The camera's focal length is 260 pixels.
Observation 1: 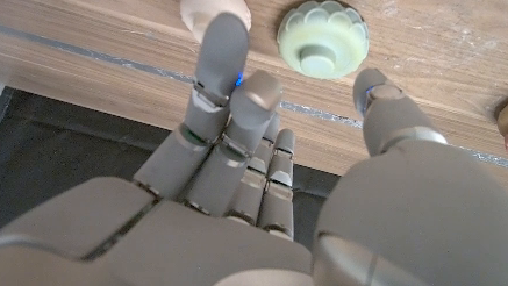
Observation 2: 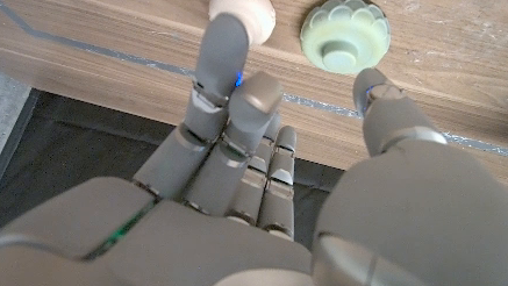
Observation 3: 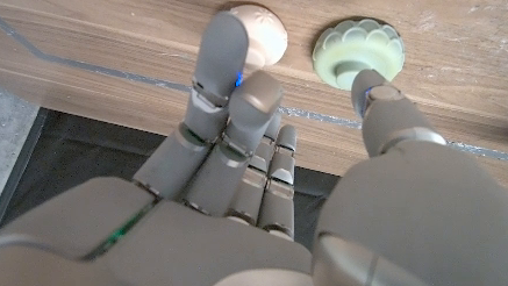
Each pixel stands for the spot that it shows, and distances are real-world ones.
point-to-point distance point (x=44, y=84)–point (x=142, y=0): 351 millimetres
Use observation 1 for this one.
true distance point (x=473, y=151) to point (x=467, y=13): 218 millimetres
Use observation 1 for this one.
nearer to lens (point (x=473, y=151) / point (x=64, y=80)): point (x=473, y=151)
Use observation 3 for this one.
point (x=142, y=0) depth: 206 millimetres
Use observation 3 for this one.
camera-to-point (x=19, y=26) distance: 286 millimetres
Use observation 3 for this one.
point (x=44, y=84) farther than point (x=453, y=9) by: 293 millimetres
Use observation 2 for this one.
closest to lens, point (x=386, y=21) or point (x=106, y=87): point (x=386, y=21)
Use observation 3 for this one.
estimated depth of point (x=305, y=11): 177 millimetres
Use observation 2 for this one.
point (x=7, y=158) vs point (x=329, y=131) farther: point (x=7, y=158)
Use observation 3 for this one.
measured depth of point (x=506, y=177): 351 millimetres
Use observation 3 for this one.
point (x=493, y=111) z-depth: 226 millimetres
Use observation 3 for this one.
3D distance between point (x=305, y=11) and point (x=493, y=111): 193 millimetres
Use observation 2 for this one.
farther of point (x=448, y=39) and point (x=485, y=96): point (x=485, y=96)
